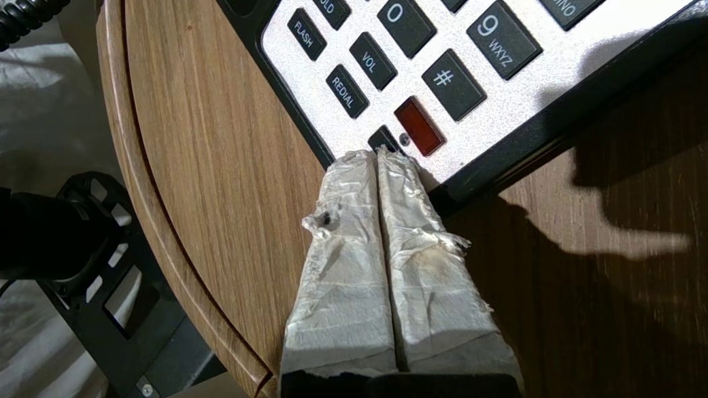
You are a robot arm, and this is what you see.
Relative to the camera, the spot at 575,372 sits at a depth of 14 cm.
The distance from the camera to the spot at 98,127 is 50 cm.
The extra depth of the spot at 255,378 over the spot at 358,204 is 12 cm.
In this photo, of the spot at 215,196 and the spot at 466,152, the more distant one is the spot at 215,196.
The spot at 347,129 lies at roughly 13 cm from the camera.
